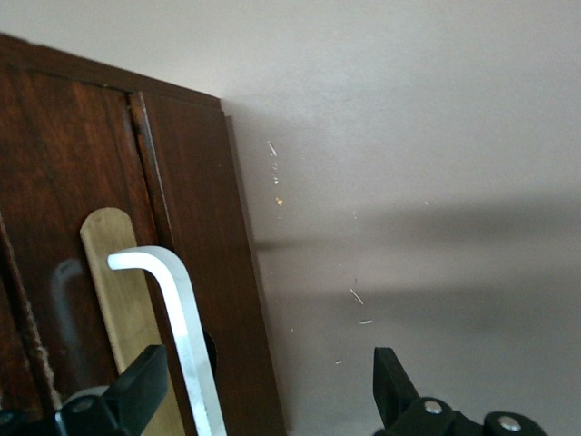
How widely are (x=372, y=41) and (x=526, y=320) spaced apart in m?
0.24

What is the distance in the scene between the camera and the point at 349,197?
284 mm

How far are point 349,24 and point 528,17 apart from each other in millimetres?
118

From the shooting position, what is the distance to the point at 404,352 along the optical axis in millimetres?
298

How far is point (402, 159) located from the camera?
268mm

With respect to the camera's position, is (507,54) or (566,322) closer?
(507,54)

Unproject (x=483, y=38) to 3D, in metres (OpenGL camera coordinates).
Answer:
(0.130, 0.126, -0.239)

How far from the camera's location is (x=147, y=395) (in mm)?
131

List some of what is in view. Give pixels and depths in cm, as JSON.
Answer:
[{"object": "white bar handle", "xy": [182, 337], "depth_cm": 15.1}]

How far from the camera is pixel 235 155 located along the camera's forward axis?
303 mm

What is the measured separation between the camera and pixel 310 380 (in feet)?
1.08

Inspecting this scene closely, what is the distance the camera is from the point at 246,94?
0.29 m

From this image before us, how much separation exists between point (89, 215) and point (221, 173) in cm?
14.0

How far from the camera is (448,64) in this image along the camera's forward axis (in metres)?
0.25

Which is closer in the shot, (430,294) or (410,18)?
(410,18)

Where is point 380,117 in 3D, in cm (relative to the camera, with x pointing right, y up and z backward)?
(6.6, 7.9, -26.6)

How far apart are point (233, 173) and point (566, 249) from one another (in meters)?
0.26
